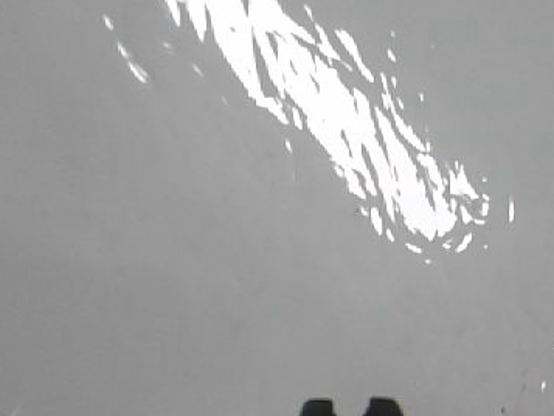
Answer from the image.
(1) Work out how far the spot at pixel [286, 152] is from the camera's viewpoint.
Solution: Close to 20.9cm.
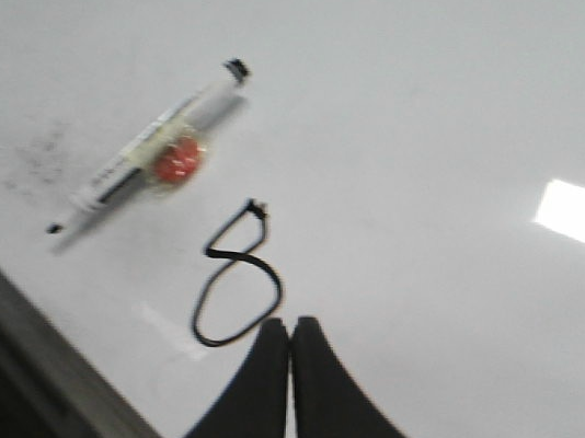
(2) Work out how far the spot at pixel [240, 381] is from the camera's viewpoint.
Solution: Close to 8.8cm.
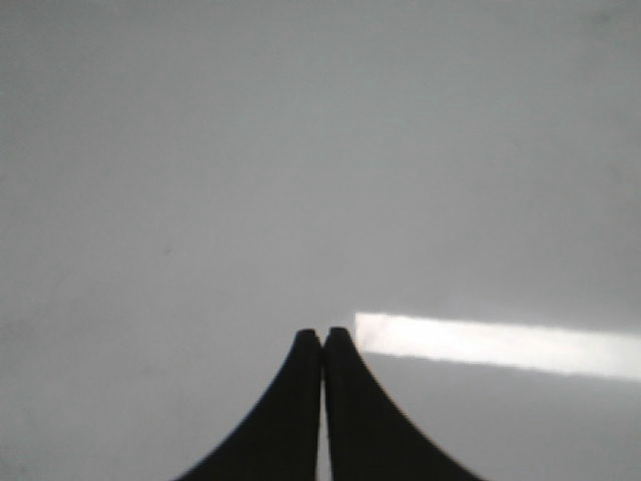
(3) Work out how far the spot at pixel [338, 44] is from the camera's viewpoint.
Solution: Close to 40.0cm.
